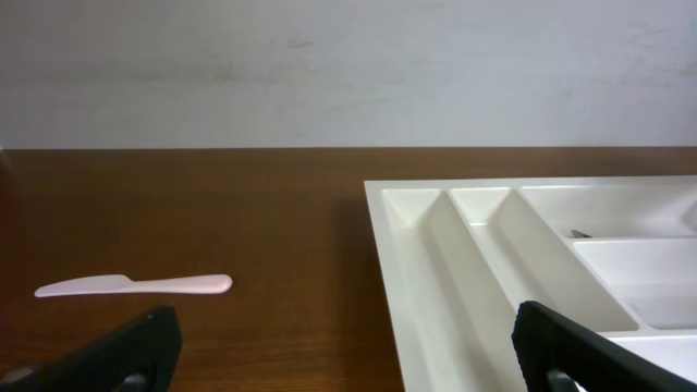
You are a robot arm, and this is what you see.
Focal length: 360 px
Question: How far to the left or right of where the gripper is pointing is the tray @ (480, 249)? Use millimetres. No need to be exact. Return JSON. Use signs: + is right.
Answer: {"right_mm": 118}

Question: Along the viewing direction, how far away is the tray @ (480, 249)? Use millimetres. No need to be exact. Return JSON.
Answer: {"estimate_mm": 317}

